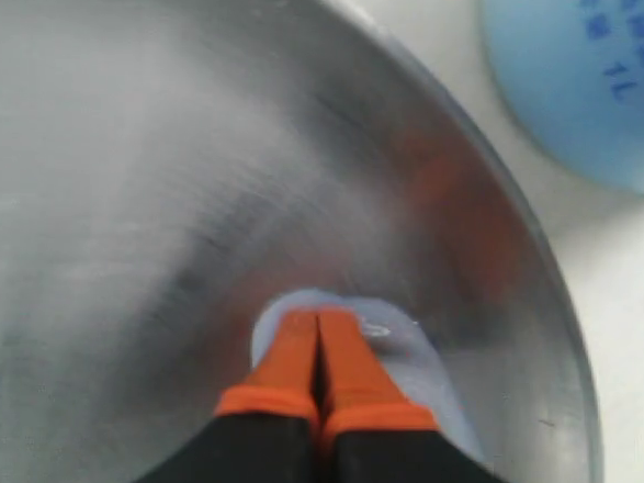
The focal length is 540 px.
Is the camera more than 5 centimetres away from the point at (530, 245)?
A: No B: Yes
B: Yes
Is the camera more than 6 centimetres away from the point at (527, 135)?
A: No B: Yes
B: Yes
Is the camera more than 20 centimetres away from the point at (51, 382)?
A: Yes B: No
B: No
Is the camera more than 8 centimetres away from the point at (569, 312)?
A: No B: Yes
B: Yes
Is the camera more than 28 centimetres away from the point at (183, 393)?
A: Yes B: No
B: No
